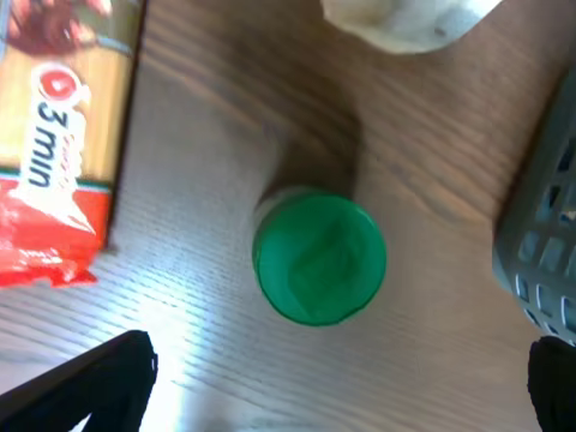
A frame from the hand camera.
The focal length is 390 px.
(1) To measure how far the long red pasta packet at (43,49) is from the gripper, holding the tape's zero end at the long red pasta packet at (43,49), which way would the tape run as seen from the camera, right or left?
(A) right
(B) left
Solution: A
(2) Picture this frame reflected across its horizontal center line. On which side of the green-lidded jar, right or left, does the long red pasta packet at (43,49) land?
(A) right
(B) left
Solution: B
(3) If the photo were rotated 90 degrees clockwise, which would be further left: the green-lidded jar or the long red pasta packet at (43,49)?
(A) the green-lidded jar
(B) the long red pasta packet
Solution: A
